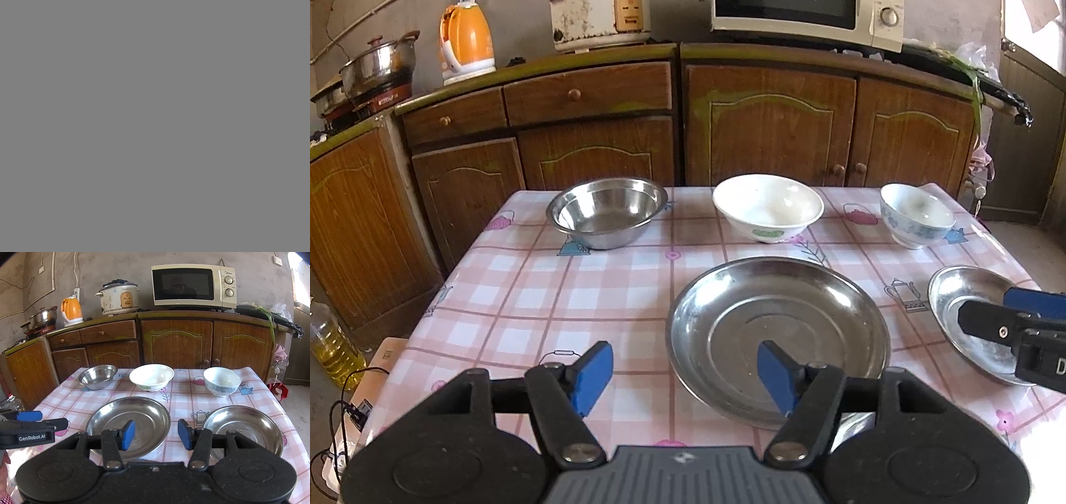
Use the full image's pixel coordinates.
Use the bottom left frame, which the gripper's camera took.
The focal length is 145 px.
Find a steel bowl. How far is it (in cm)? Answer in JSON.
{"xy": [98, 376], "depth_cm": 59.1}
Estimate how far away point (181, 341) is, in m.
0.719
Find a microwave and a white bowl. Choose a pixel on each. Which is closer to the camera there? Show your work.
Microwave: pixel (194, 285), depth: about 61.1 cm
White bowl: pixel (151, 376), depth: about 55.3 cm
Compare the depths: 55.3 < 61.1
Closer to the camera: white bowl
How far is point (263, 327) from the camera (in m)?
0.561
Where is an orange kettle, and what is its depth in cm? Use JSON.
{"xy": [71, 310], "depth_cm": 84.5}
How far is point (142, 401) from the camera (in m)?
0.418
